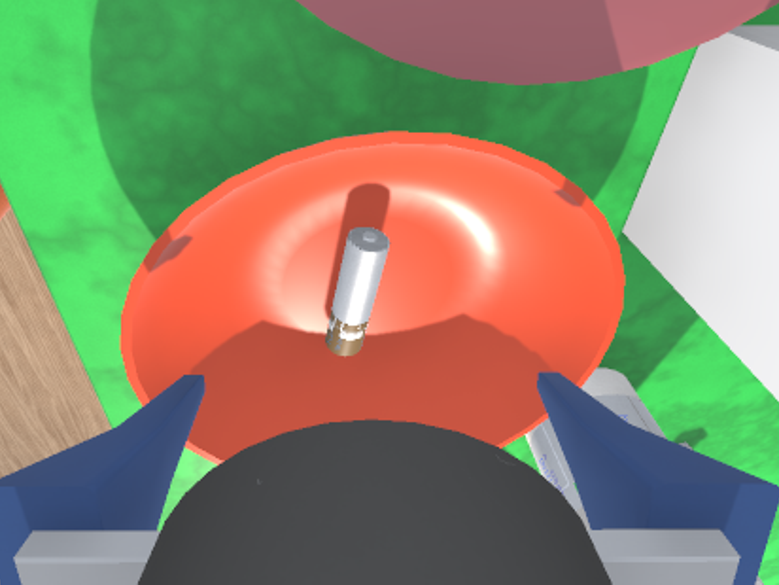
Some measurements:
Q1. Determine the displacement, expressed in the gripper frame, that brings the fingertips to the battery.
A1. Left 0.004 m; up 0.014 m; forward 0.031 m.

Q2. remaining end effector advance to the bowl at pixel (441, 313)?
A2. 0.057 m.

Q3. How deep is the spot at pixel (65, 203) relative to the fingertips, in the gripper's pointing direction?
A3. 0.028 m.

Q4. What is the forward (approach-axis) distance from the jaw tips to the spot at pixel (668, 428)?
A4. 0.111 m.

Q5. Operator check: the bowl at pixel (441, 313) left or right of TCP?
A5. Right.

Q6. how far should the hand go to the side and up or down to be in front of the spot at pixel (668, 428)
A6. Right 0.168 m; down 0.107 m.

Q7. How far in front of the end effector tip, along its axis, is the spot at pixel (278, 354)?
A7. 0.051 m.

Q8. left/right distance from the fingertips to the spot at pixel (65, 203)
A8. Left 0.096 m.

